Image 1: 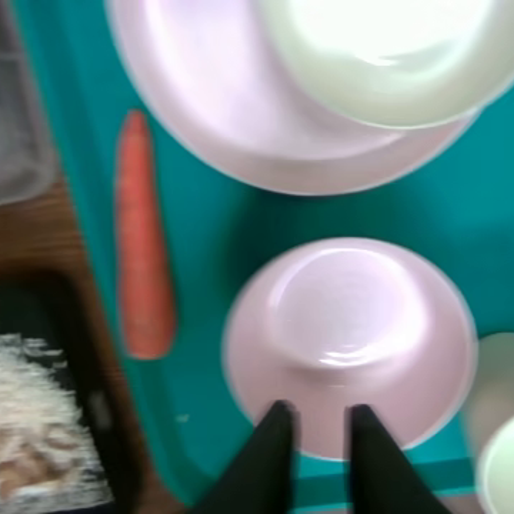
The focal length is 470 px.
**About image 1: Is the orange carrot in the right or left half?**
left

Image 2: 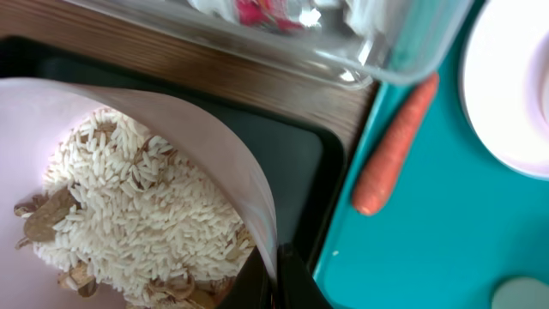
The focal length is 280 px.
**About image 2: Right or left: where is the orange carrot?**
right

